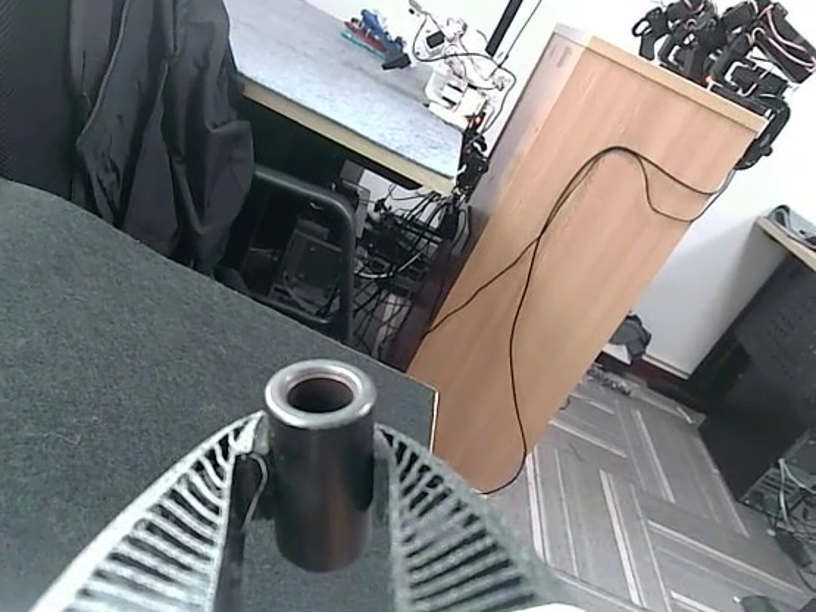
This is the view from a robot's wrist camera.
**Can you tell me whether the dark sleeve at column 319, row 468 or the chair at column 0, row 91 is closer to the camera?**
The dark sleeve

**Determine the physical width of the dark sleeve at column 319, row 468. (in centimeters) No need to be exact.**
2 centimetres

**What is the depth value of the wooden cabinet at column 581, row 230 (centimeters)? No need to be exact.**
136 centimetres

